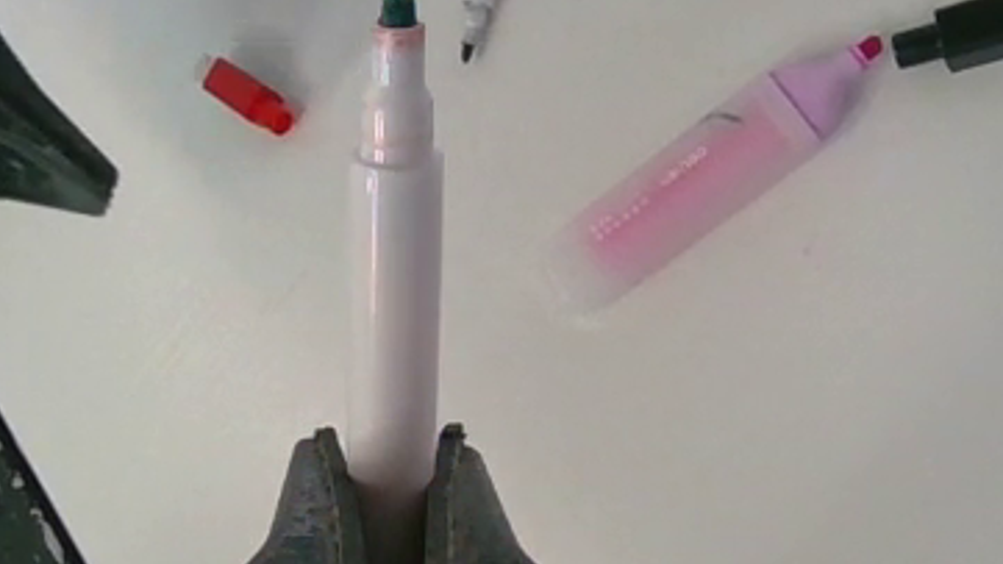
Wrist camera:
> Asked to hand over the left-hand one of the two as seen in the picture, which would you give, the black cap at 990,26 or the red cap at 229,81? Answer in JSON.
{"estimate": "the red cap"}
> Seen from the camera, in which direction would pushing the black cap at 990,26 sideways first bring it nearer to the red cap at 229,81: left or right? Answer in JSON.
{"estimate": "left"}
